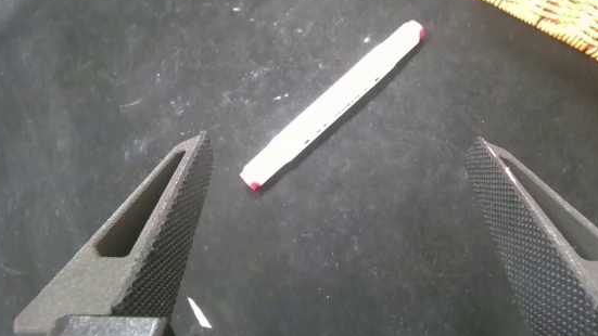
quick q: the point at <592, 67> under 0.3 meters from the cam?
yes
From this vantage point, how far off is the point at <533, 10>? (Unit: m)
0.207 meters
i need the depth for the point at <593, 69>
(Unit: m)
0.194 meters
Say the depth of the point at <207, 244>. (Unit: m)
0.222 meters
How far off is the point at <588, 146> from whoever took this picture? (Unit: m)
0.181 meters
In terms of distance from the camera, does the point at <100, 55> exceed the point at <377, 29>?
yes
Please compute the straight-line distance between the point at <593, 69> and the point at <533, 10>. (Unit: m)
0.050 meters
